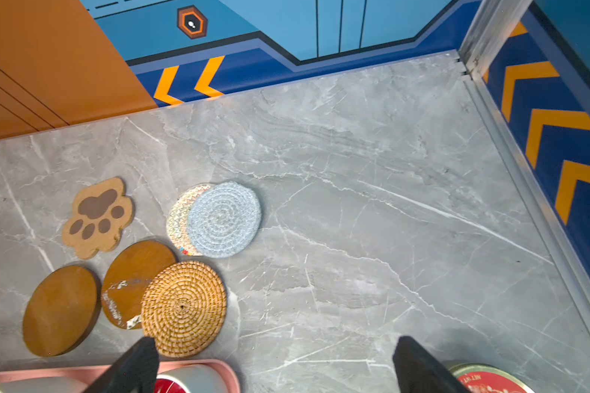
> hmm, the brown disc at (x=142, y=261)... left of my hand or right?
Left
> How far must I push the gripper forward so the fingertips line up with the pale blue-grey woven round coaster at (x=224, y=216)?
Approximately 25.0 cm
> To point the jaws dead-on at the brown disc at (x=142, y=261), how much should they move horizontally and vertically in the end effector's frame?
Left 18.8 cm; down 13.6 cm
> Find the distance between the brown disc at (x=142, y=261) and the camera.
Approximately 35.2 cm
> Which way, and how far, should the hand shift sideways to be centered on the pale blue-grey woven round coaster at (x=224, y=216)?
Left 7.4 cm
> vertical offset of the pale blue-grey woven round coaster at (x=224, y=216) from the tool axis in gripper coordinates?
Down 8.5 cm
